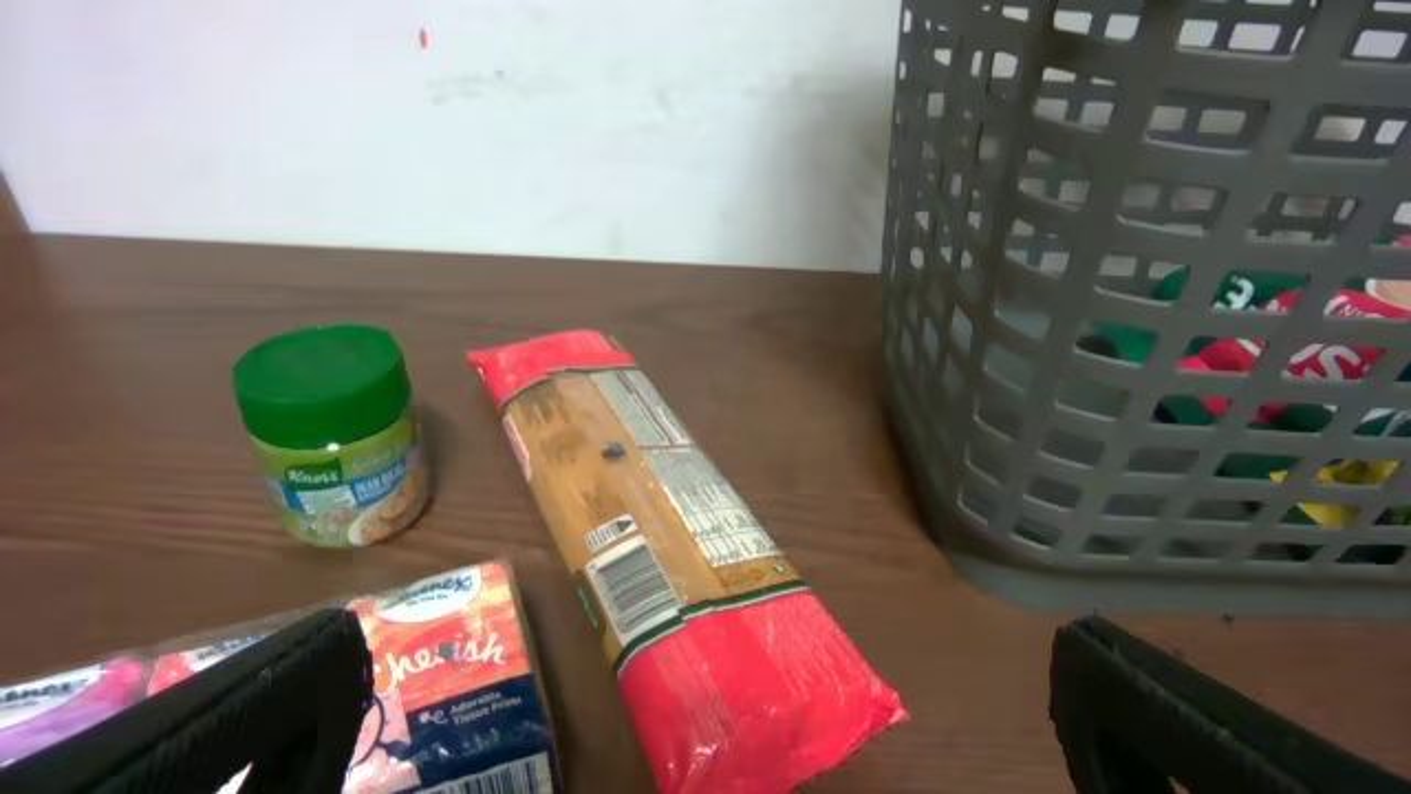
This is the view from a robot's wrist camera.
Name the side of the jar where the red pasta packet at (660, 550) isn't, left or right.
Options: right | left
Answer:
left
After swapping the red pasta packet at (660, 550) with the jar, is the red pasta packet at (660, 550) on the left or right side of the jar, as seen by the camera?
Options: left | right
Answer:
left
